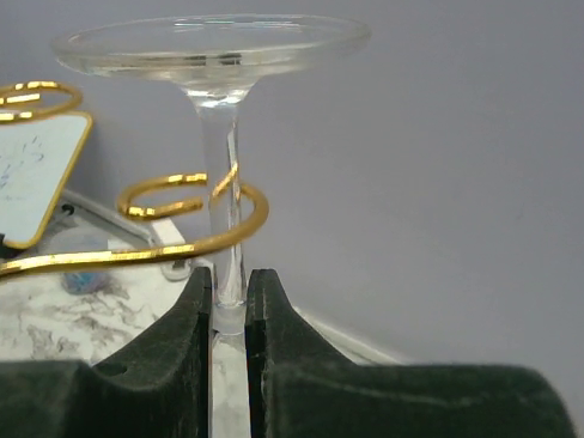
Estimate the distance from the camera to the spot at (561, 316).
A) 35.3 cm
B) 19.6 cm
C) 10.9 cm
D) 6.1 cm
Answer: A
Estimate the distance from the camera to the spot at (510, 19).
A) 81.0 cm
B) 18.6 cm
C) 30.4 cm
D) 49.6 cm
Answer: C
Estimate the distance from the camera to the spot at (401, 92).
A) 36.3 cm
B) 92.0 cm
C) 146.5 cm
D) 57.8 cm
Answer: A
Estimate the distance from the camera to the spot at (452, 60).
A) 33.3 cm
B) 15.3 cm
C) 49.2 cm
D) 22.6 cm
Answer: A
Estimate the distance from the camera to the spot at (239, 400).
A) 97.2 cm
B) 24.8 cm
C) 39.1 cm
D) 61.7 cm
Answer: C
